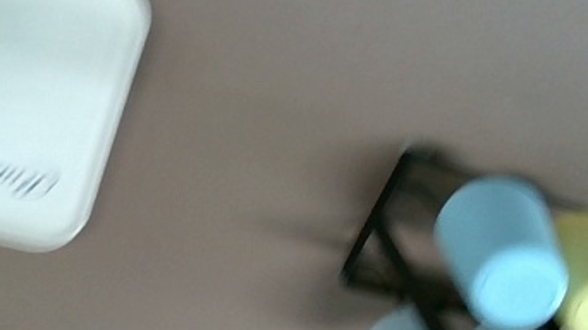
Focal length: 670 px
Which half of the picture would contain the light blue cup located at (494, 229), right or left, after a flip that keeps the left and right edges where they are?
right
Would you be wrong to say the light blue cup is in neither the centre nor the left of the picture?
no
